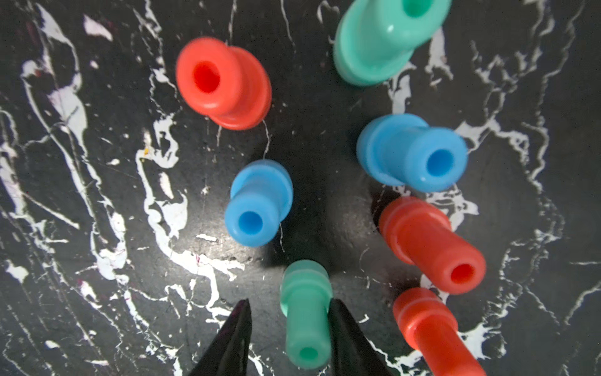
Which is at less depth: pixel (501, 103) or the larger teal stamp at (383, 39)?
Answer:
the larger teal stamp at (383, 39)
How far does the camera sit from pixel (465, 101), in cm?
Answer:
Depth: 8.9 cm.
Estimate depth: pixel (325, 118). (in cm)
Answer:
I'd say 9.3 cm.
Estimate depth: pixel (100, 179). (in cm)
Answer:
The depth is 10.3 cm.
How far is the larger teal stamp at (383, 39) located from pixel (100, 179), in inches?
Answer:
Close to 5.2 in.
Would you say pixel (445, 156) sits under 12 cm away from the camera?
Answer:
Yes
